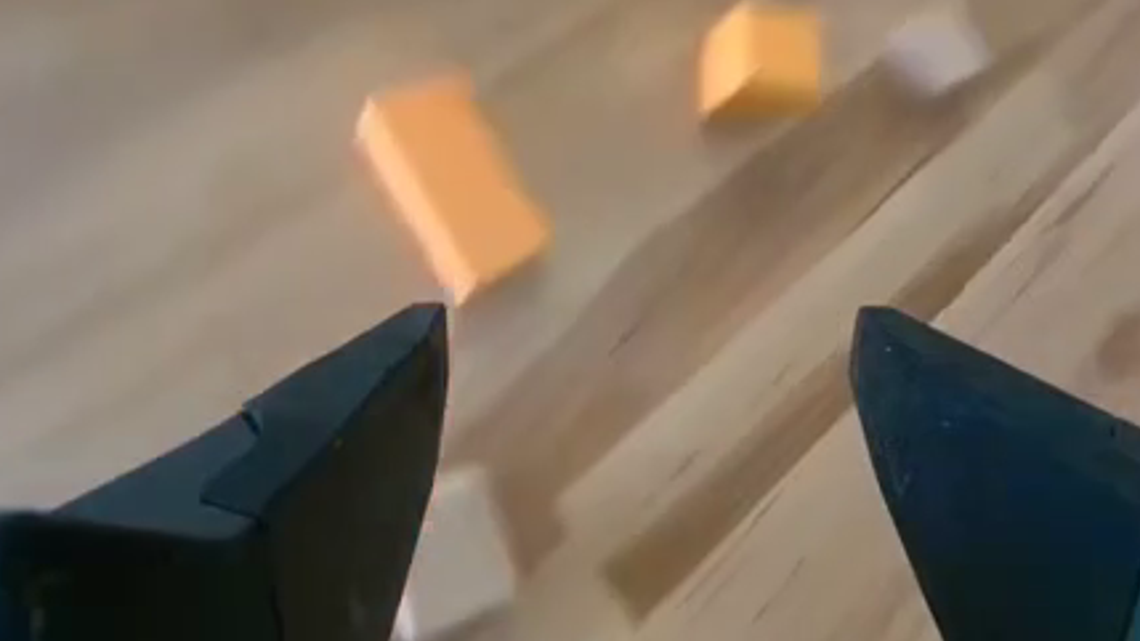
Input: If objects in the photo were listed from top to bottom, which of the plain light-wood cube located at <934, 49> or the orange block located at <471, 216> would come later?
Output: The orange block.
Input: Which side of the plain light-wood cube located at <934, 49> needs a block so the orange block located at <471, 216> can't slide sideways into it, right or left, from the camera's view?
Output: Left.
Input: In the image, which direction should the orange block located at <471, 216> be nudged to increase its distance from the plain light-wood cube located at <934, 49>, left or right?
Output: Left.
